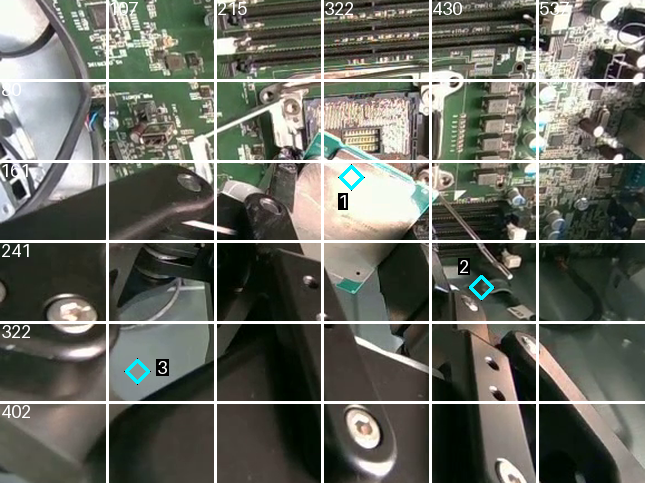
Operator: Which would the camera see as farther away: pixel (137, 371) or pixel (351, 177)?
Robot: pixel (137, 371)
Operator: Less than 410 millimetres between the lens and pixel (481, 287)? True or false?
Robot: true
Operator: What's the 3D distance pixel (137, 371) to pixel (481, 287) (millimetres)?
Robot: 209 millimetres
